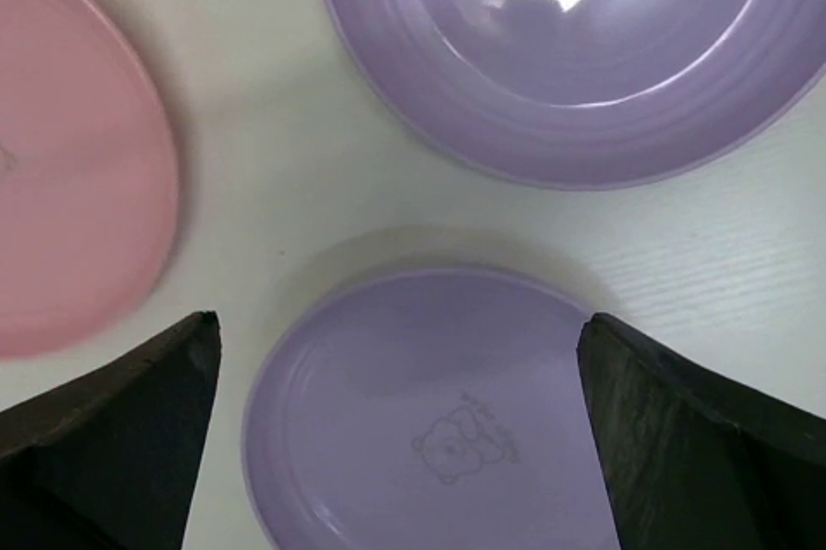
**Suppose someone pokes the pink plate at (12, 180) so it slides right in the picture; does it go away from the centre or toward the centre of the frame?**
toward the centre

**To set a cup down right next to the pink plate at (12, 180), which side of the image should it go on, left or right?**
left

